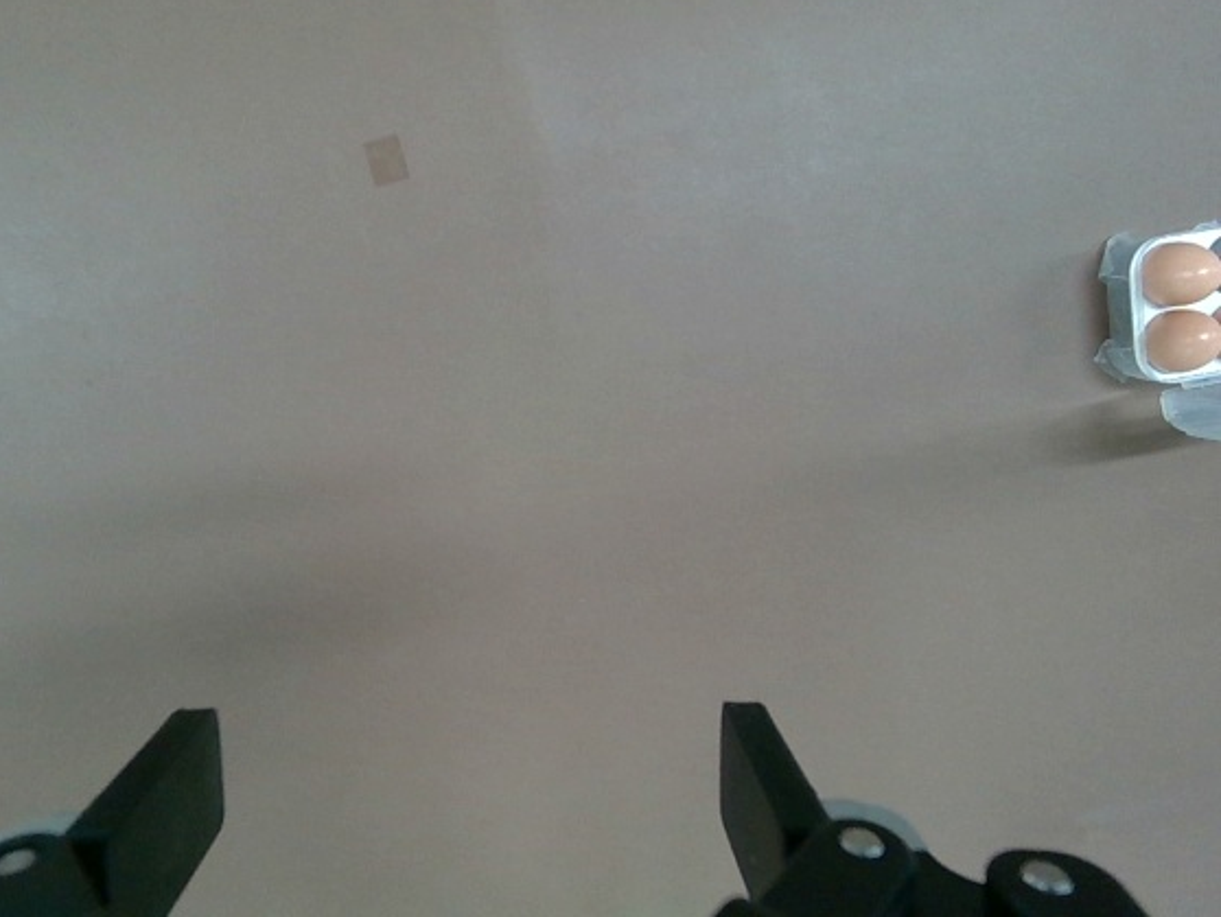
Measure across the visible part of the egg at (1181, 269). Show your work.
Real span ≈ 3.8 cm
Edges: (1181, 244), (1181, 303)
Apparent span = 303 - 244 = 59 px
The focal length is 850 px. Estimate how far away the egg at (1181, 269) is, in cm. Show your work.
Depth = focal length × real span / apparent span = 850 × 3.8 / 59 = 54.7 cm
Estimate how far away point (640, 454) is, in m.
0.59
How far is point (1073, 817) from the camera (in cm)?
63.6
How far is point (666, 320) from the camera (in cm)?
57.8
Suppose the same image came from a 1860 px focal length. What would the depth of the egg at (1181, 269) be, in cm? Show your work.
Depth = focal length × real span / apparent span = 1860 × 3.8 / 59 = 119.8 cm
